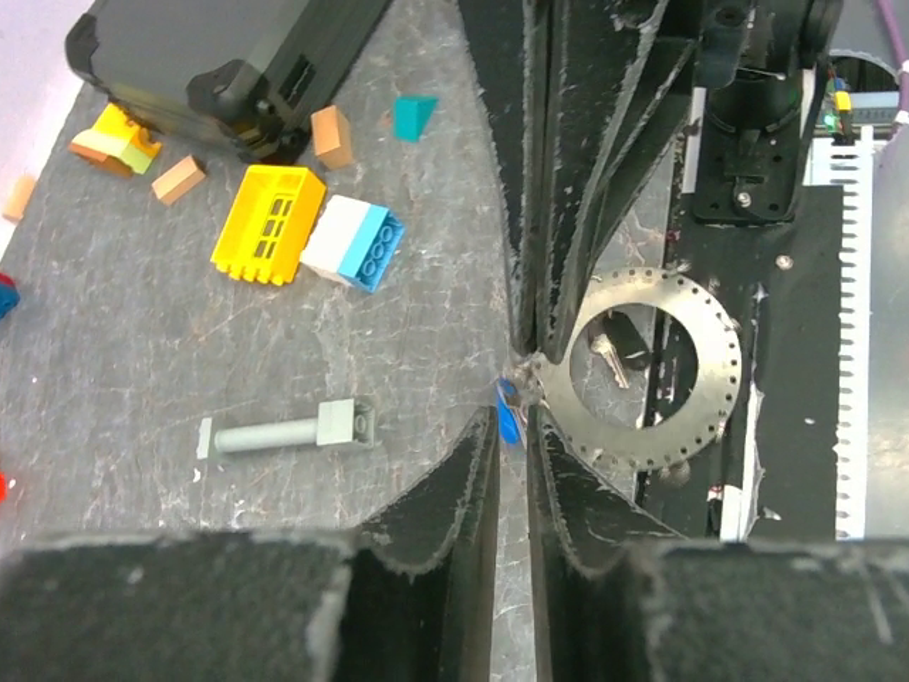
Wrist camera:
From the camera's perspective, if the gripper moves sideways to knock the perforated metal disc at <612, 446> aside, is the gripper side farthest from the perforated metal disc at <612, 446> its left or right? left
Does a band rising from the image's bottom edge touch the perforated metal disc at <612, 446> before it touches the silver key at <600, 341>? yes
